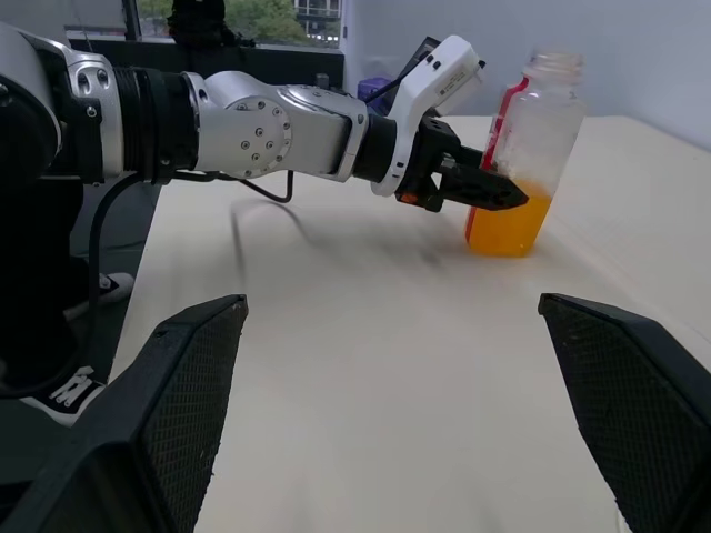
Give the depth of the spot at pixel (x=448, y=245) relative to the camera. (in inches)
15.2
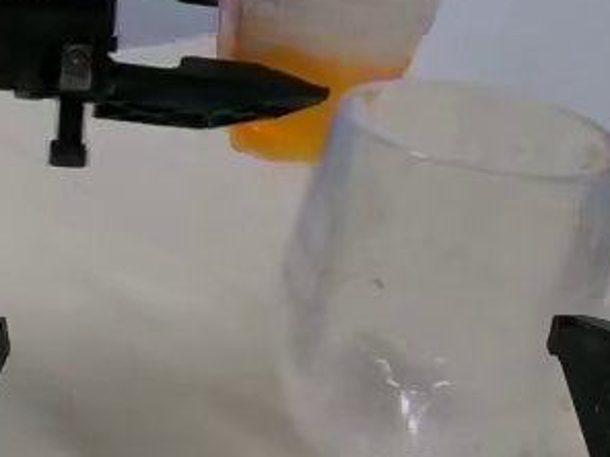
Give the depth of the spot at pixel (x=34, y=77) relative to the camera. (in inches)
9.5
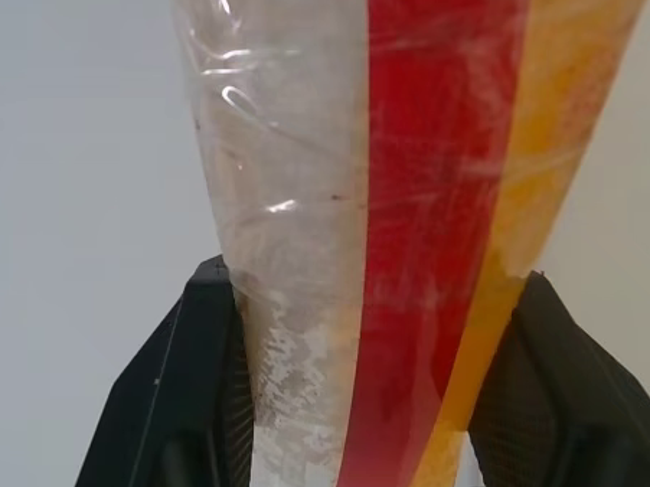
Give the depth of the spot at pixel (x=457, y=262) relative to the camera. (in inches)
2.6
